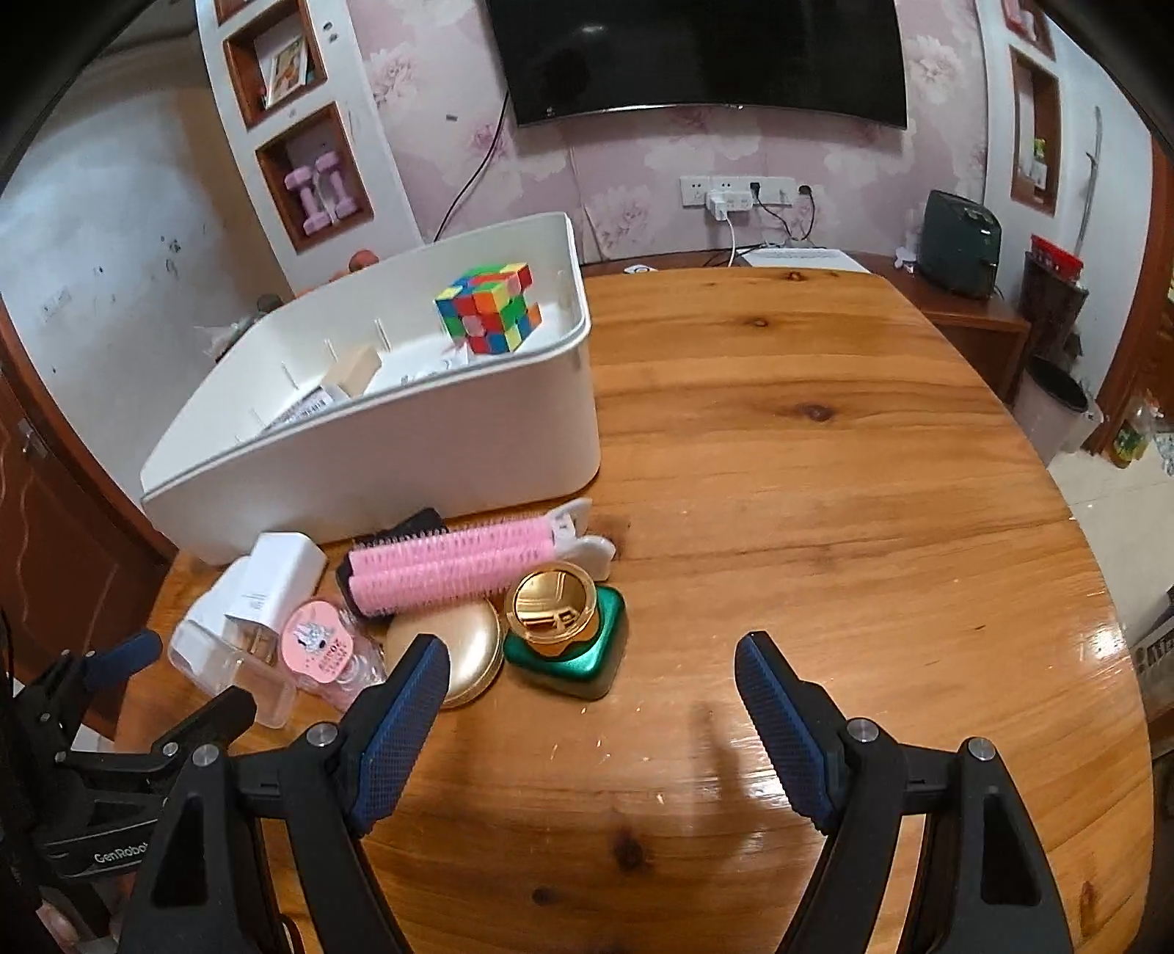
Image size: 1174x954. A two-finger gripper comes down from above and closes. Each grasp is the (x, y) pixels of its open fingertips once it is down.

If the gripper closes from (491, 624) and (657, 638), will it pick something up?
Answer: Yes

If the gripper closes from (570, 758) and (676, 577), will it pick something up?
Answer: No

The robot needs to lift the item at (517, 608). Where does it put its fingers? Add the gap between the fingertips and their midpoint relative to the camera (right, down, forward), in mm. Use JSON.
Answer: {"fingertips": [[490, 682], [652, 597]], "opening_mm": 68, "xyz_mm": [-8, 44, 160]}

